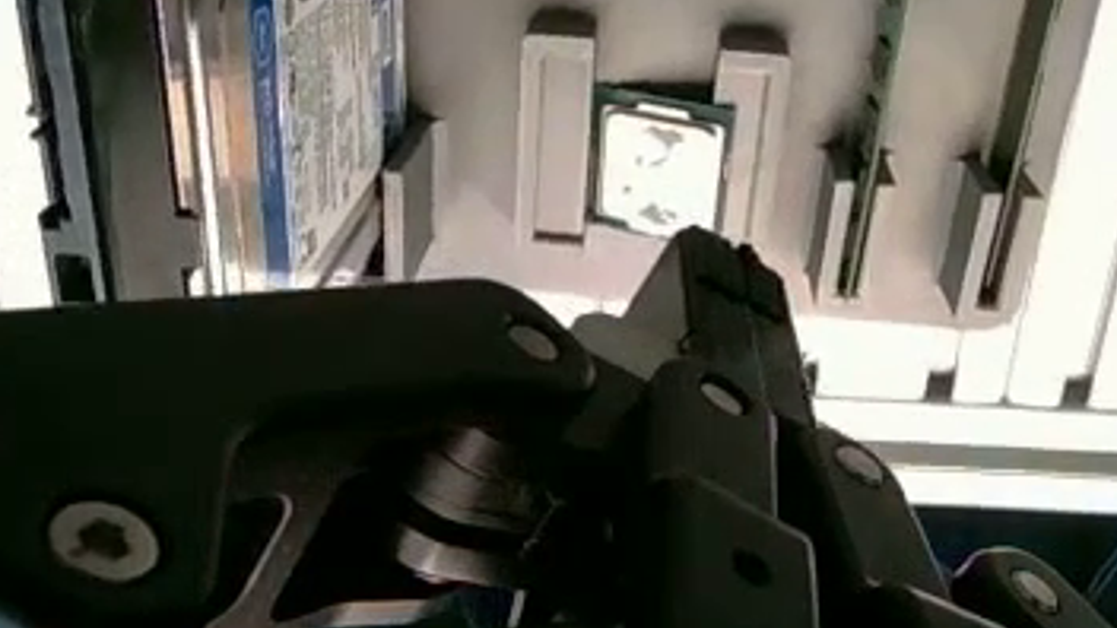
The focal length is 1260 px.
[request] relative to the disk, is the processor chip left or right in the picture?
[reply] right
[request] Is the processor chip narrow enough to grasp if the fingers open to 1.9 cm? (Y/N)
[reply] N
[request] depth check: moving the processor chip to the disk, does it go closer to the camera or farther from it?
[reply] closer
